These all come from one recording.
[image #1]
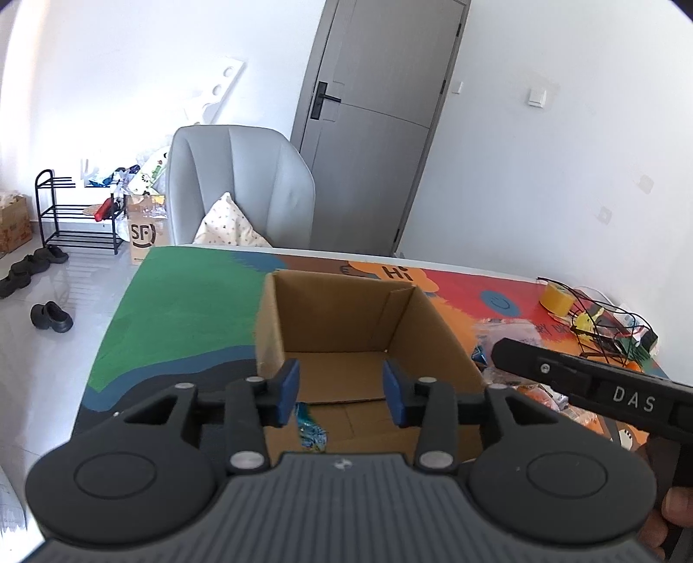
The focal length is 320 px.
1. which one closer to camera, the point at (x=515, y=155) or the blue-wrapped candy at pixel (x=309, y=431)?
the blue-wrapped candy at pixel (x=309, y=431)
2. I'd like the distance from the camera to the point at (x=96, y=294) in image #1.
133.0 centimetres
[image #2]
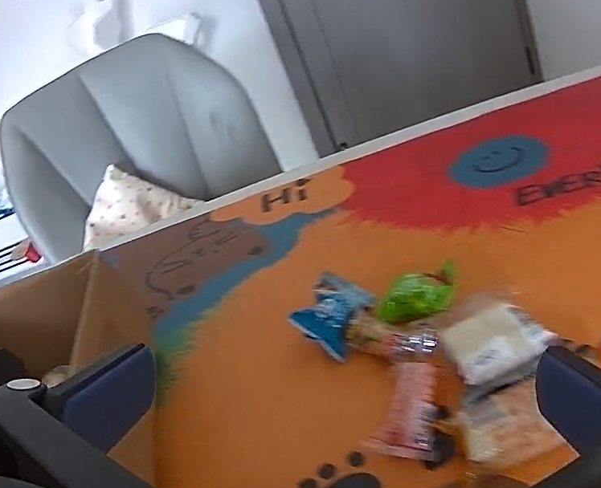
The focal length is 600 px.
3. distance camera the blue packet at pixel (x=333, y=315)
39.2 centimetres
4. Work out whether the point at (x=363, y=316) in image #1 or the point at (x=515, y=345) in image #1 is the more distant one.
the point at (x=363, y=316) in image #1
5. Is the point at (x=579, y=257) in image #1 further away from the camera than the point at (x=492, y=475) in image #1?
yes
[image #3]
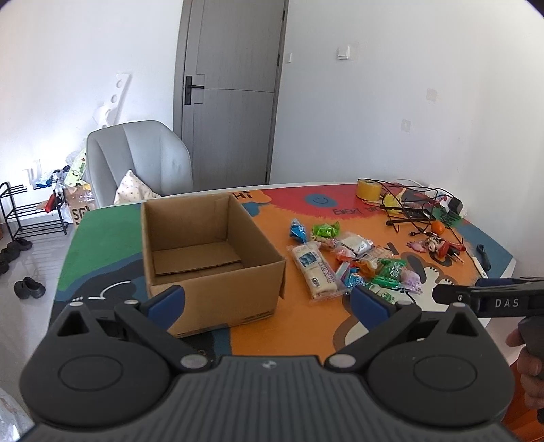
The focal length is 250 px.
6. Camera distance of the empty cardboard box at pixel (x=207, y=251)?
44.3 centimetres
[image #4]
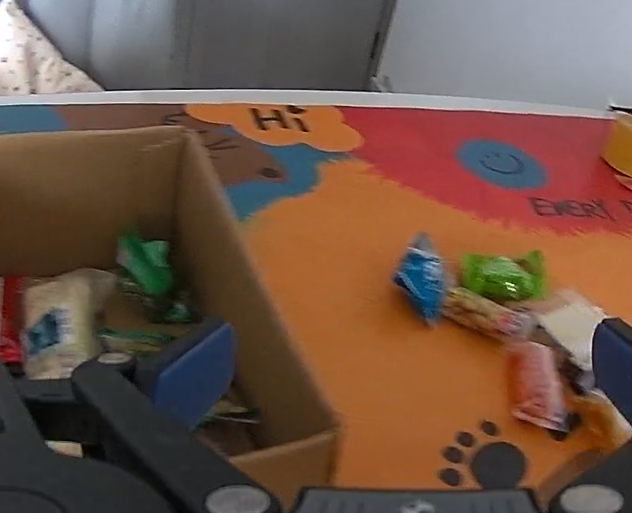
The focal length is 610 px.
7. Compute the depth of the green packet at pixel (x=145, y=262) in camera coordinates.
31.7 centimetres
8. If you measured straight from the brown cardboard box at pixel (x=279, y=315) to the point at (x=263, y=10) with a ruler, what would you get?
191.1 centimetres
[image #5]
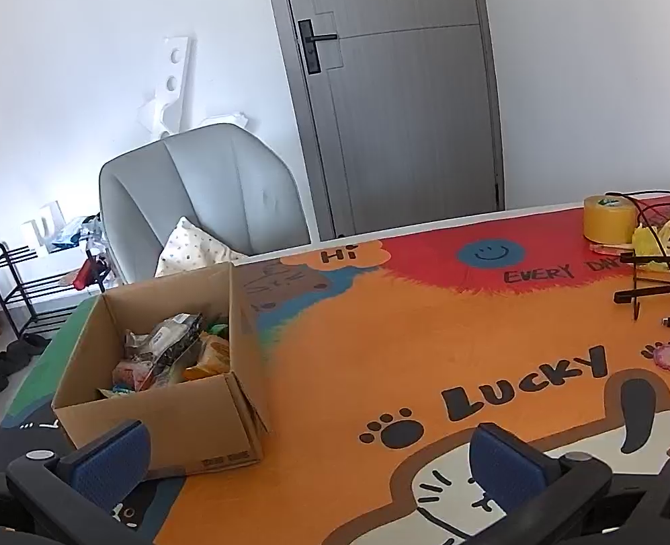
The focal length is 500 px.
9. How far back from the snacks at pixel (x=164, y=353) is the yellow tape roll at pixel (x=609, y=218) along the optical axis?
16.3 centimetres
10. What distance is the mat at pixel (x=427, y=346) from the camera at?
51.1 centimetres
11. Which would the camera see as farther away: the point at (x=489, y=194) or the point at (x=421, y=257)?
the point at (x=489, y=194)
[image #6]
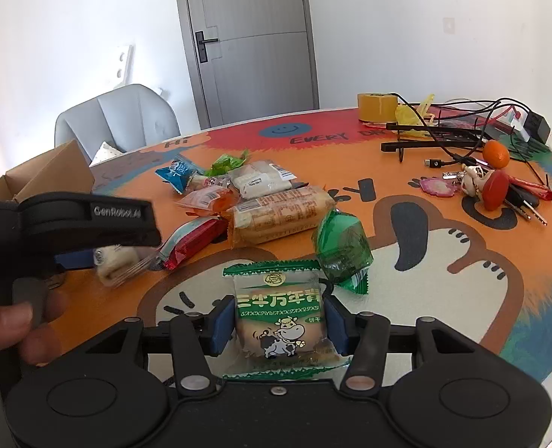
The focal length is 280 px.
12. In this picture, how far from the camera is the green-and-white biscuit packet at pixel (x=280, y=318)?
12.0 centimetres
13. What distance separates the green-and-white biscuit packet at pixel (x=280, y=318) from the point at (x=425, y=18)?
101.9 centimetres
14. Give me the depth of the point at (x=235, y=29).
156.0 centimetres
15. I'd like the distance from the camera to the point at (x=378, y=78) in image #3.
102.6 centimetres
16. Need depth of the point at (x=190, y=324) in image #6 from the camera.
8.7 centimetres
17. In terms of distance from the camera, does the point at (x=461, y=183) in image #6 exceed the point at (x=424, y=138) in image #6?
no
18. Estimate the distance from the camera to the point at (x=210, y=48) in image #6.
160.0 centimetres
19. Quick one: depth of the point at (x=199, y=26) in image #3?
143.4 centimetres
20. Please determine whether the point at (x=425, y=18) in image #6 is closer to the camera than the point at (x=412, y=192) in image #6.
no
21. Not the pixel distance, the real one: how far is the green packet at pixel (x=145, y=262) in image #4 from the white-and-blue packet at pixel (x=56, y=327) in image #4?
6.3 centimetres
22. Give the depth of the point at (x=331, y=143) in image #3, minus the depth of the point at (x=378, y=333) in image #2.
110.1 centimetres
